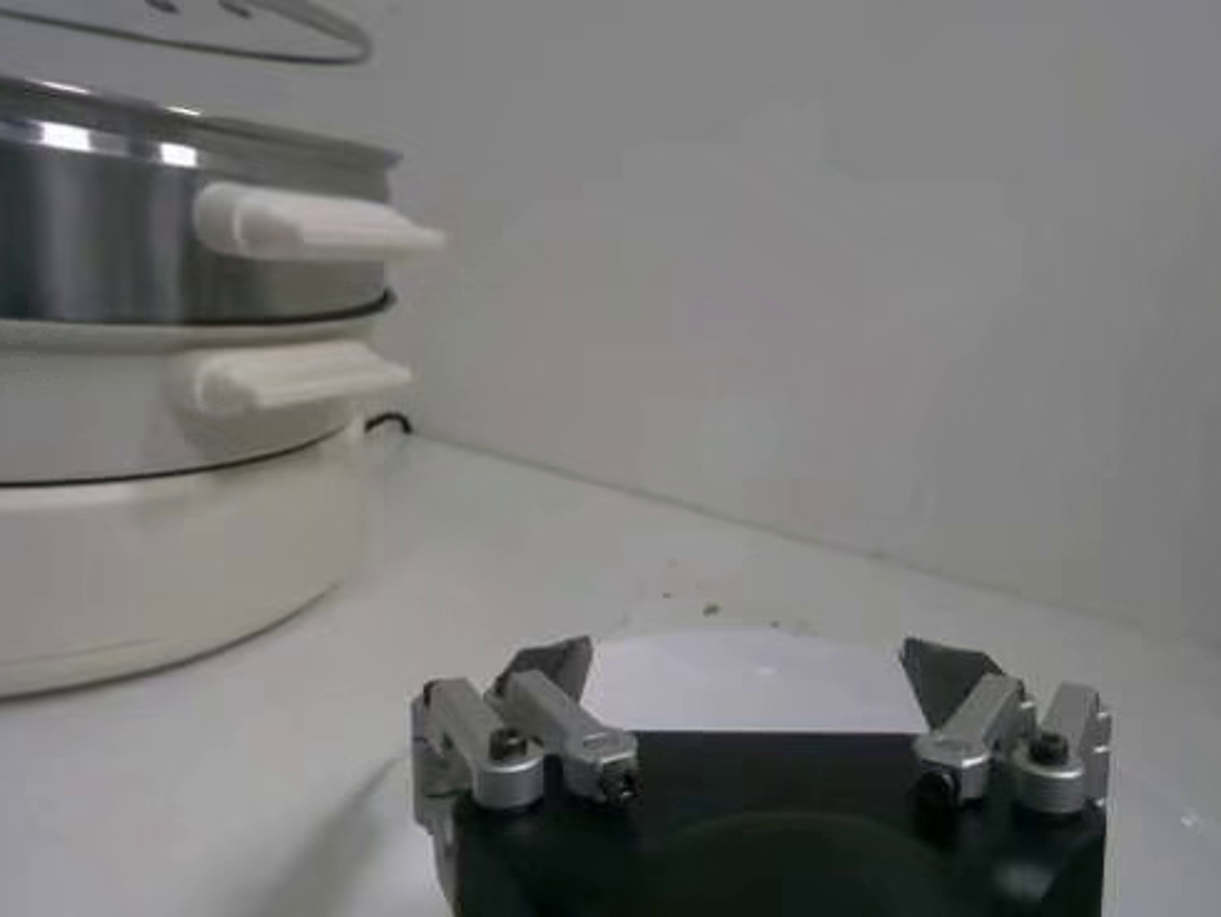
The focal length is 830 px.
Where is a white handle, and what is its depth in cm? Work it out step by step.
Position in the image: (267, 225)
Edge pixels: (196, 214), (440, 245)
Size in pixels = √((440 − 196)² + (245 − 214)²) = 246 px
Real size ≈ 9.0 cm
Depth = focal length × real size / size in pixels = 830 × 9.0 / 246 = 30.4 cm
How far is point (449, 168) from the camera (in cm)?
64.2
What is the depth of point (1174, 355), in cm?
52.5
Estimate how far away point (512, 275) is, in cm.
64.6
